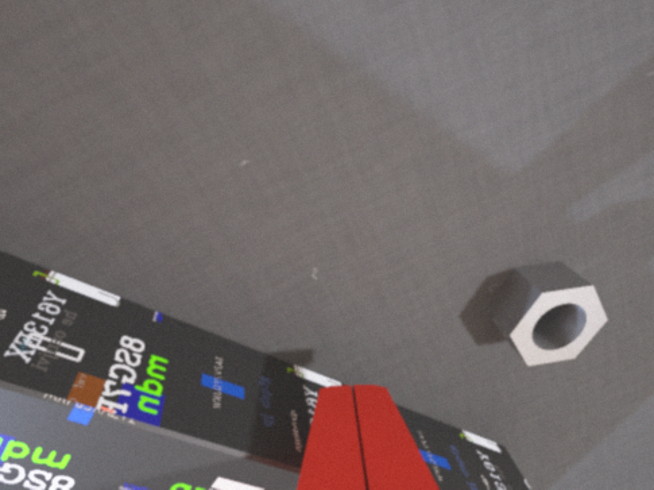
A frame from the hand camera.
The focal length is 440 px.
<question>What forward distance along the gripper's axis separates the fingertips from the nut (inches)? Roughly is fine. Answer in a sentence.</question>
<answer>The along-axis distance from the fingertips to the nut works out to 1 inch.</answer>
<question>Still short of the spot at pixel (x=646, y=11) after the jaws advance 0.5 inches straight ahead?</question>
<answer>yep</answer>
<question>Up or down from the gripper's aim in the wrist cam: how far to the spot at pixel (x=255, y=157) (inches)? Roughly is fine. Answer in a sentence.</question>
<answer>The vertical component of the spot at pixel (x=255, y=157)'s offset from the gripper axis, in the wrist image, is 2 inches up.</answer>
